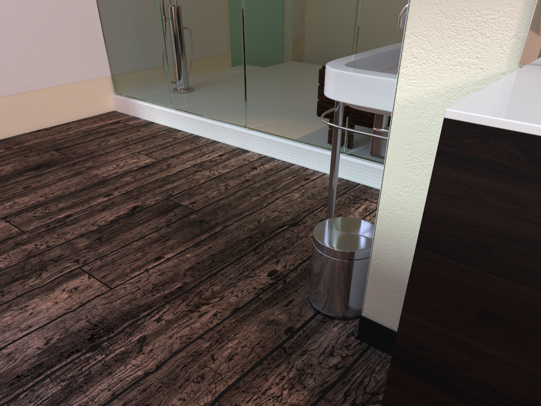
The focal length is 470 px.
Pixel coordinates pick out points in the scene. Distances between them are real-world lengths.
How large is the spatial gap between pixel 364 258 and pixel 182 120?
6.95 feet

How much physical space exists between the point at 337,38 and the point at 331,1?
0.16 metres

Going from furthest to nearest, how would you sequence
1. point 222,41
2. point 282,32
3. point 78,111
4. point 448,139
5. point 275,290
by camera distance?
point 78,111, point 222,41, point 282,32, point 275,290, point 448,139

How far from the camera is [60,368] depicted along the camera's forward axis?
136 cm

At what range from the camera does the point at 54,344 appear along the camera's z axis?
144cm

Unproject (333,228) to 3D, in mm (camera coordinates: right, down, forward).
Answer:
(197, 22, 1477)

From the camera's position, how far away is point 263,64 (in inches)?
100

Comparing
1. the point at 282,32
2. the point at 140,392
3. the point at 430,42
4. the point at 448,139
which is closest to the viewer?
the point at 448,139

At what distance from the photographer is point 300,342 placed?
1.45m

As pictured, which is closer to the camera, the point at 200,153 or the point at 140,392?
the point at 140,392

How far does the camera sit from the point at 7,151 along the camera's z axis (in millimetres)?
2858

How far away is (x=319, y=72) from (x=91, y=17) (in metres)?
1.87

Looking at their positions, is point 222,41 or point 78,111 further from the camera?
point 78,111

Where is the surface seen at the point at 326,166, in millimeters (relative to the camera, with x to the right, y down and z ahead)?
(304, -297, 2533)

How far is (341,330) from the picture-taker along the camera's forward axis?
1492mm

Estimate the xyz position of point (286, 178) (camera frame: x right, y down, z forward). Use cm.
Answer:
(8, -23, 250)

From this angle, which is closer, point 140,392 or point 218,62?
point 140,392

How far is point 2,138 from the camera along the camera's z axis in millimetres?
3065

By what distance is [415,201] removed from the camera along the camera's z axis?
3.63ft

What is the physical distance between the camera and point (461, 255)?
67 centimetres

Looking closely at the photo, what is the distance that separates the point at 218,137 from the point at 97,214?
1.08 m

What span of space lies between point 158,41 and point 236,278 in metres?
1.98

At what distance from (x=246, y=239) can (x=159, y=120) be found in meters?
1.71
